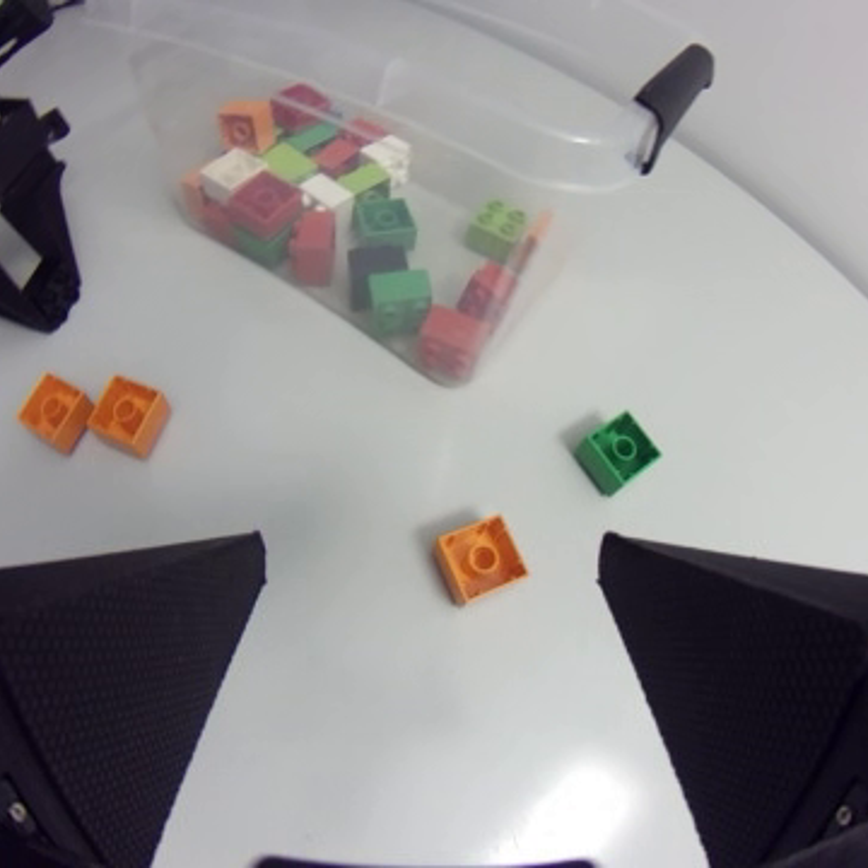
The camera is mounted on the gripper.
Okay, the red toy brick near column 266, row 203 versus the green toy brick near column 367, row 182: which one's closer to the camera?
green toy brick

